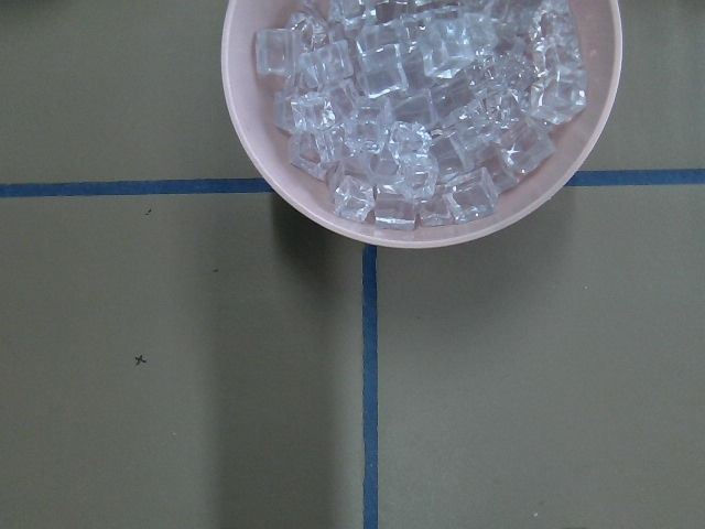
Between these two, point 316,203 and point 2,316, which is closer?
point 316,203

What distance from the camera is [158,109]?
371 mm

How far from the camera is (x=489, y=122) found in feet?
0.96

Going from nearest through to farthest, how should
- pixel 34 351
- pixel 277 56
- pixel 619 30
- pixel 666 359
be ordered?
pixel 619 30 < pixel 277 56 < pixel 666 359 < pixel 34 351

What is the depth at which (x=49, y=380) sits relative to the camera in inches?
14.77

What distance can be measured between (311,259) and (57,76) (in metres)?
0.23

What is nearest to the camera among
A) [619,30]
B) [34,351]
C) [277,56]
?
[619,30]

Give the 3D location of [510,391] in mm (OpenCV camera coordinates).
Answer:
(108, 89, 351)

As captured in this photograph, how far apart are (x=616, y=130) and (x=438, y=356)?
196mm

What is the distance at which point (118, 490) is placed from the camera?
0.37m

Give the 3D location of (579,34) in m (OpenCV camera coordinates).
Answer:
(0.124, -0.125, 0.279)

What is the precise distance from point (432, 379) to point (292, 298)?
0.372 ft

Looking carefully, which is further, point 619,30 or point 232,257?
point 232,257

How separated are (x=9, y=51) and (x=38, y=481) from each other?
0.32 m

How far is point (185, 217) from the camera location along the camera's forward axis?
36.9 cm

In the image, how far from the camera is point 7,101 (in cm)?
37.9

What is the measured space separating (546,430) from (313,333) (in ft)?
0.57

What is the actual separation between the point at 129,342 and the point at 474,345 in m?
0.25

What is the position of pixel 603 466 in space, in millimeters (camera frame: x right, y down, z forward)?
(170, 139, 346)

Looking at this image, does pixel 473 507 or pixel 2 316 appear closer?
pixel 473 507

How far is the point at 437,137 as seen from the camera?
0.968ft

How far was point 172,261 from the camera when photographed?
1.211 feet

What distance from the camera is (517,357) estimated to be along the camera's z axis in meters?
0.35
